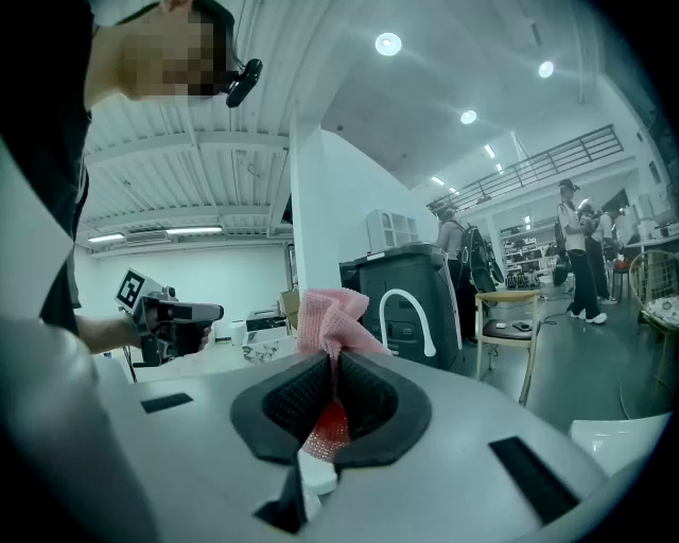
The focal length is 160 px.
less depth (the spot at (223, 256) vs the scrubber @ (330, 319)) - The scrubber @ (330, 319)
the spot at (262, 190) camera range - 2.41 metres
camera-to-spot at (300, 221) distance - 1.01 metres
measured distance the spot at (223, 256) to the scrubber @ (330, 319) - 4.04 metres
